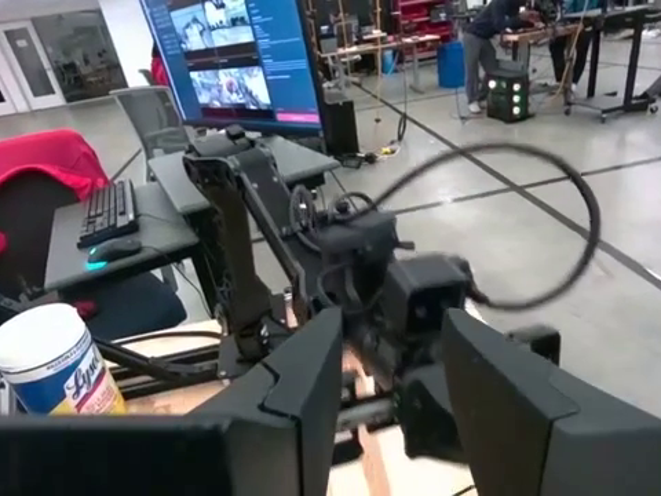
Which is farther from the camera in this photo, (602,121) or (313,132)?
(602,121)

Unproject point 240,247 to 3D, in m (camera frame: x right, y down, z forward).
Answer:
(-0.124, -0.001, 0.626)

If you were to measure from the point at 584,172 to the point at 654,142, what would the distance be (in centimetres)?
88.9

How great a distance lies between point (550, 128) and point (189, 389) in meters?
4.467

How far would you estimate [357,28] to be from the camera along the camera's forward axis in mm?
5742

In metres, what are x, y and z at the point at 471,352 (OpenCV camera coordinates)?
(0.027, 0.020, 0.083)

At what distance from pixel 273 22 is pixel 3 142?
1098 mm

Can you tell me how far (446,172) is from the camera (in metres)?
3.678

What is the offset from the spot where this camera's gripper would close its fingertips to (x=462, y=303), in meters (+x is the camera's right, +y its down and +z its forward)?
(0.072, 0.018, 0.185)

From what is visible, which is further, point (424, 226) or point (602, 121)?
point (602, 121)

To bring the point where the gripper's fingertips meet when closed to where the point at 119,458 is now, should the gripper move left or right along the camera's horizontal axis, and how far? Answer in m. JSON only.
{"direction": "left", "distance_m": 0.032}

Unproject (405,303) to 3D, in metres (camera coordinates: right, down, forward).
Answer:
(0.048, 0.036, 0.284)

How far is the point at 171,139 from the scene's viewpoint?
8.732ft

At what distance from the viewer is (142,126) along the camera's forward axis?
2.668 m

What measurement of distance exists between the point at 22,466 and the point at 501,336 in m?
0.077

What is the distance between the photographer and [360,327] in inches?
13.71

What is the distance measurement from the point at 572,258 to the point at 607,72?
3.840 meters

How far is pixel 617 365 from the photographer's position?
1736mm

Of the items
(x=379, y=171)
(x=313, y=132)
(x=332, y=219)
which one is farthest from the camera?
(x=379, y=171)

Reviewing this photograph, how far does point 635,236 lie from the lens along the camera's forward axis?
2504 mm

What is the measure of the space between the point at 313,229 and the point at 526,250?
2.427 metres

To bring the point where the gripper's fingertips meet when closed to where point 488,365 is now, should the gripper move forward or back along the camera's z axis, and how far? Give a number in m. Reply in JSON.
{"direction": "back", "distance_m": 0.034}

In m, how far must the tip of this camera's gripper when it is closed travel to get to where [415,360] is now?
0.192

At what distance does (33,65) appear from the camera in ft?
16.516

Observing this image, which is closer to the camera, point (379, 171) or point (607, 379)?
point (607, 379)

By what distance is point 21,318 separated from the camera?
0.629 m

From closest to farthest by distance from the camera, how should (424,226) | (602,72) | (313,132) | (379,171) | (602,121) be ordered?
(313,132)
(424,226)
(379,171)
(602,121)
(602,72)
